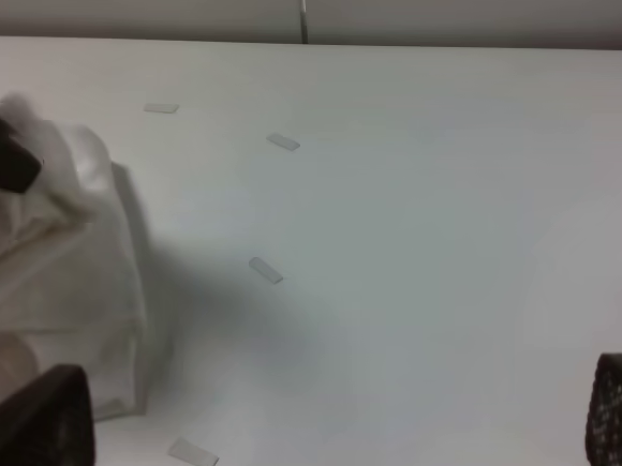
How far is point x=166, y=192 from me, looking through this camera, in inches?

That's 19.0 in.

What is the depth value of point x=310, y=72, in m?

0.601 m.

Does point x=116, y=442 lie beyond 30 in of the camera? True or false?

false

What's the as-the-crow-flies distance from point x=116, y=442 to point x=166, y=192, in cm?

They're about 20.2 cm apart.

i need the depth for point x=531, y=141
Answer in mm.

Maybe 513 mm.

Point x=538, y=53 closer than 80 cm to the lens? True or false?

true

